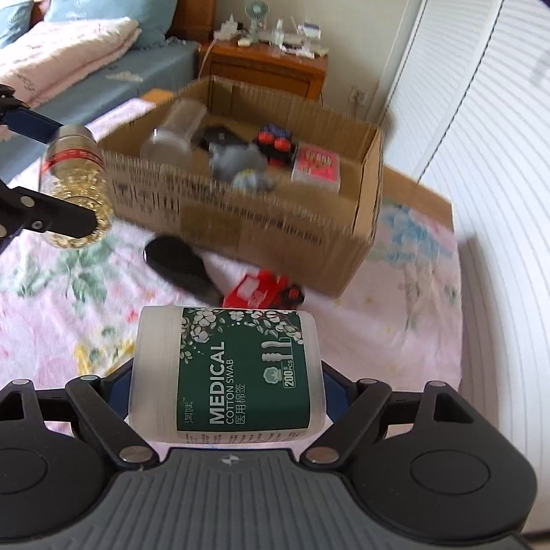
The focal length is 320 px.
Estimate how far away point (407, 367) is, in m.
0.24
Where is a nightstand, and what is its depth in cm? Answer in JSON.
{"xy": [265, 65], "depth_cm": 90.8}
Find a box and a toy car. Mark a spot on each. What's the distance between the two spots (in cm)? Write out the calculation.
Box: at (307, 233), depth ≈ 22.3 cm
Toy car: at (262, 291), depth ≈ 23.7 cm
Offset across the image ≈ 5.3 cm
Depth offset = 23.7 - 22.3 = 1.4 cm
Distance = sqrt(offset across the image^2 + depth offset^2) = sqrt(5.3^2 + 1.4^2) = 5.5 cm
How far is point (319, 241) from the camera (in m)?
0.22
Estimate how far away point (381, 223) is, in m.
0.34
